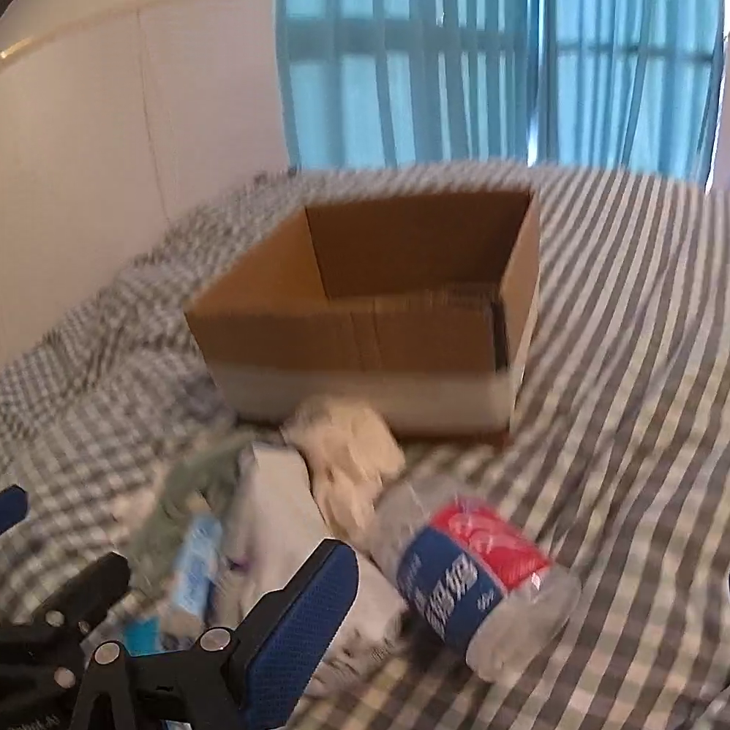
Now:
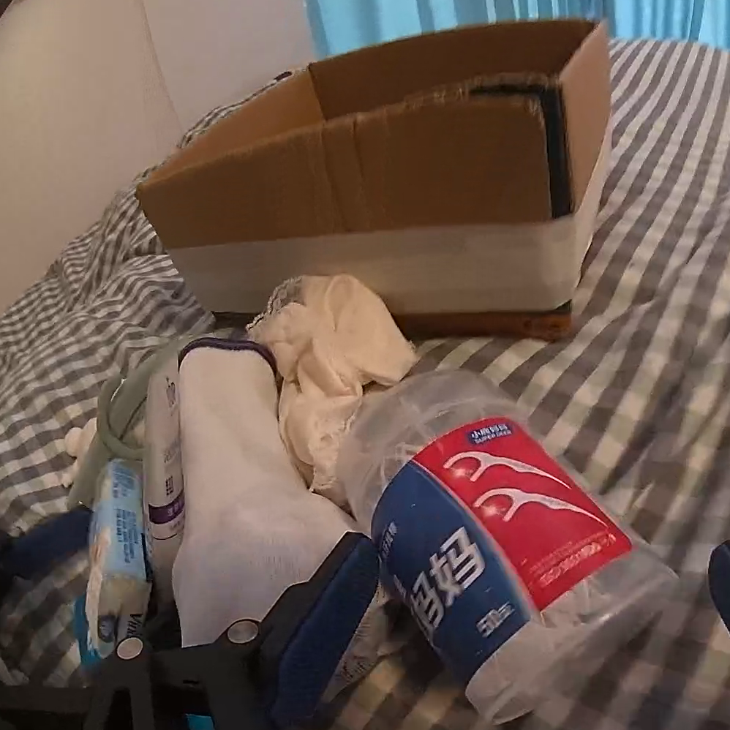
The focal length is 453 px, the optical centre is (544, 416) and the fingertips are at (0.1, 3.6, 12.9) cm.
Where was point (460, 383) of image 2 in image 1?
[440, 480]
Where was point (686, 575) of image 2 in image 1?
[586, 592]
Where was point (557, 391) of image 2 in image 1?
[502, 482]
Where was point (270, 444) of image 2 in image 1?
[313, 515]
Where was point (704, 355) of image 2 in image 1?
[598, 455]
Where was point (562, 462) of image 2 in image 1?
[505, 523]
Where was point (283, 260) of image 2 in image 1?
[310, 386]
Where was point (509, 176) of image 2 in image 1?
[470, 350]
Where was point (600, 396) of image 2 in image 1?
[530, 485]
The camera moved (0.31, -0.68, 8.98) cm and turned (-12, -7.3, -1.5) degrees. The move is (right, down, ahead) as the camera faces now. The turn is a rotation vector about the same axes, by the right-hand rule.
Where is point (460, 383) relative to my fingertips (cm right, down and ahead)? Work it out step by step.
Same point in image 1: (440, 480)
Lens distortion: small
Without the rotation = (440, 480) rotated by (12, 7.3, 1.5) degrees = (500, 382)
Parallax in x = 500 - 460 = 40 px
Pixels from centre = 500 - 544 = -44 px
Depth = (focal length · move right - pixels from centre · move ahead) / parallax = (453 · 0.31 - (-44) · 8.98) / 40 = (140.43 - (-395.12)) / 40 = 535.55 / 40 = 13.4 cm
Right of the camera = (x - centre x) · depth / focal length = (460 - 544) · 13.4 / 453 = -2.5 cm
Down from the camera = (y - centre y) · depth / focal length = (383 - 416) · 13.4 / 453 = -1.0 cm
Offset = (right, down, depth) - fingertips = (-2.5, -1.0, 13.4) - (0.1, 3.6, 12.9) = (-2.6, -4.6, 0.5) cm
Between the fingers? no
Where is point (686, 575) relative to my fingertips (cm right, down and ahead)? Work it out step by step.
Same point in image 1: (586, 592)
Lens distortion: noticeable, but triangulation still works here
Without the rotation = (586, 592) rotated by (12, 7.3, 1.5) degrees = (638, 493)
Parallax in y = 493 - 575 = -82 px
Pixels from centre = 493 - 416 = 77 px
Depth = (focal length · move down - pixels from centre · move ahead) / parallax = (453 · (-0.68) - 77 · 8.98) / (-82) = (-308.04 - 691.46) / (-82) = -999.5 / (-82) = 12.2 cm
Right of the camera ≈ 4.1 cm
Down from the camera ≈ 4.7 cm
Offset = (right, down, depth) - fingertips = (4.1, 4.7, 12.2) - (0.1, 3.6, 12.9) = (4.0, 1.1, -0.7) cm
Between the fingers? maybe
